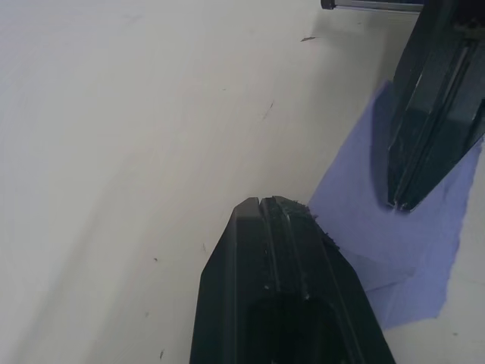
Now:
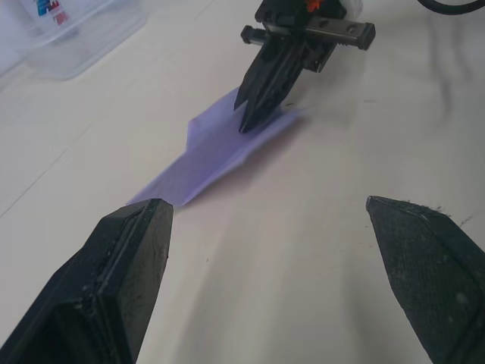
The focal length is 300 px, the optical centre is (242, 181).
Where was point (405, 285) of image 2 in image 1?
on the gripper
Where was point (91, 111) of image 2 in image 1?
out of view
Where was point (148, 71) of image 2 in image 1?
out of view
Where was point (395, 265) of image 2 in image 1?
on the gripper
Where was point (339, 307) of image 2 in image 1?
out of view
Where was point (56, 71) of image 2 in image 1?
out of view
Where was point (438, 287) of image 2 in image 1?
on the gripper
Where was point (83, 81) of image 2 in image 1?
out of view
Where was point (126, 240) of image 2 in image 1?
on the gripper
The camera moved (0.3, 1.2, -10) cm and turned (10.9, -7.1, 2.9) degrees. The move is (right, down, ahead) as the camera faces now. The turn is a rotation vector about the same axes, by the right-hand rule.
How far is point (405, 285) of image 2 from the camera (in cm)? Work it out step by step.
Match in image 1: it moves with the camera, so can't triangulate
Depth by eye: about 8.0 cm
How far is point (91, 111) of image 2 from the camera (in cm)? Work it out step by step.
Match in image 1: out of view, so can't triangulate
Depth by eye: about 35.7 cm
